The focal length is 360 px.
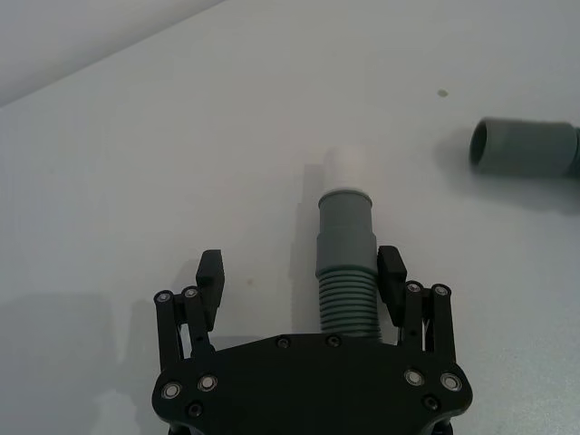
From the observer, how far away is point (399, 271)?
142mm

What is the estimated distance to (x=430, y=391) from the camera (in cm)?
9.2

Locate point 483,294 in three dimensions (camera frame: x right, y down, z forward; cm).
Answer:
(8.8, 3.4, 16.0)

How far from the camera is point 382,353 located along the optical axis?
0.101 metres

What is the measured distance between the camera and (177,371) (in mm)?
100

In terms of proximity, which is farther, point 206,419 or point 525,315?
point 525,315

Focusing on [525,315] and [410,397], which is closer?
[410,397]

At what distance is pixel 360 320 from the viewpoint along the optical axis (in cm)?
13.8

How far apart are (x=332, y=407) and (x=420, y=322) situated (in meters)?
0.051

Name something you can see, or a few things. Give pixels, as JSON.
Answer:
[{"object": "short hose", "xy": [345, 257]}]

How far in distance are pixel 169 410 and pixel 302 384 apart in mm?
35

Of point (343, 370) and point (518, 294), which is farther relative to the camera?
point (518, 294)

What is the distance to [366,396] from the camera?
9.2cm

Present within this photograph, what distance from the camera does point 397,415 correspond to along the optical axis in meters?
0.089

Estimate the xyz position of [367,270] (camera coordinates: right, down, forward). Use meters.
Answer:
(0.032, 0.021, 0.145)

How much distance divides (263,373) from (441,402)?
4.7 cm

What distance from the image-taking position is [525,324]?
0.152 meters

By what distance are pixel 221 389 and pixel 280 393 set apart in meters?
0.016
